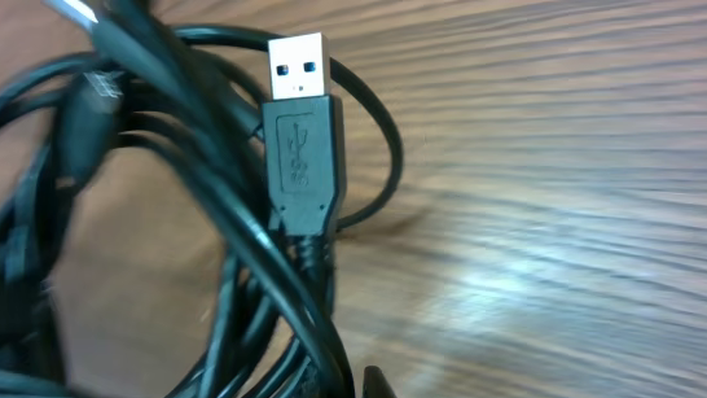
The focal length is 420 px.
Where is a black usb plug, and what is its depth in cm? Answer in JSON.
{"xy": [304, 112], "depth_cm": 9.5}
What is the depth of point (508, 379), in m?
0.177
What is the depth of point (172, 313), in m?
0.241
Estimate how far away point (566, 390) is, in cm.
16.9
